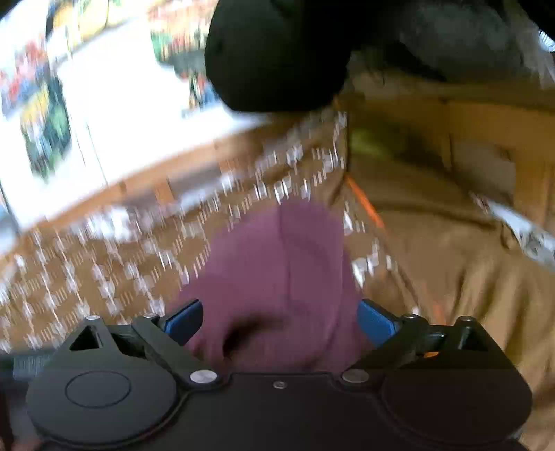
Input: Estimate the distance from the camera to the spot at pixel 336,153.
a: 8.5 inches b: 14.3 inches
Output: b
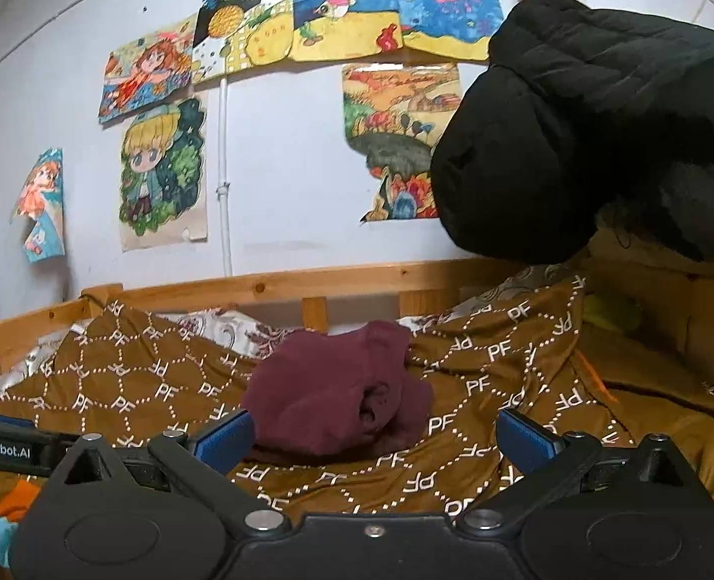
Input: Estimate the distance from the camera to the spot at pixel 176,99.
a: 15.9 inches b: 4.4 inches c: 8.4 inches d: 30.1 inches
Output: d
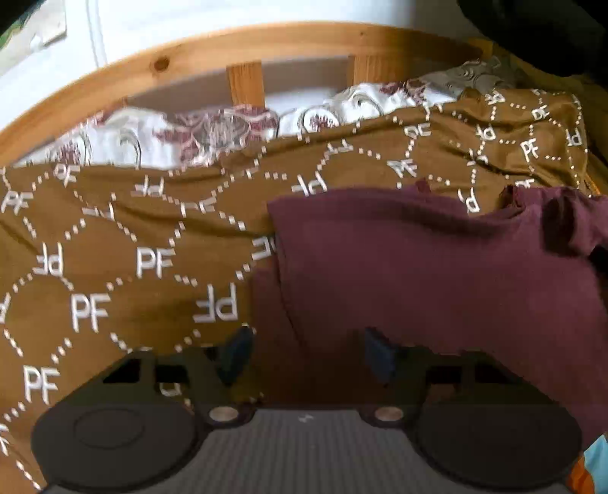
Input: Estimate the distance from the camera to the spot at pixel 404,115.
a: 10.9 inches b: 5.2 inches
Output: a
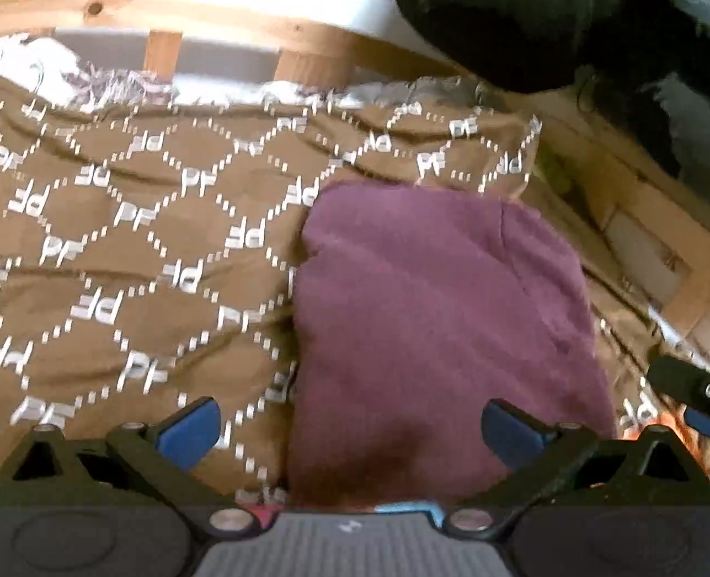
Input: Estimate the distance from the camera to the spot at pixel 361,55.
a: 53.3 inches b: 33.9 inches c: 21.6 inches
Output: c
